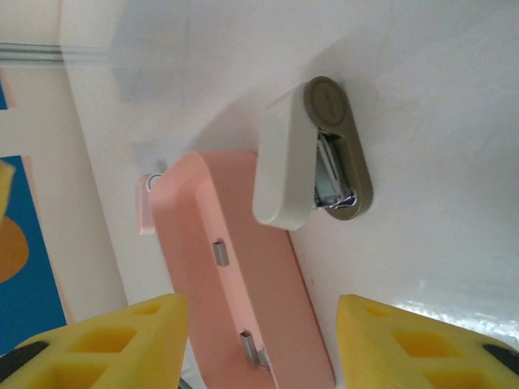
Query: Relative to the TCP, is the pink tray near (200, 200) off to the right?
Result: No.
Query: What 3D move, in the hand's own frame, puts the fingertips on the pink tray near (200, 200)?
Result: 0.055 meters to the left, 0.063 meters down and 0.188 meters forward.
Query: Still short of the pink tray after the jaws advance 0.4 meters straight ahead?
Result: No.
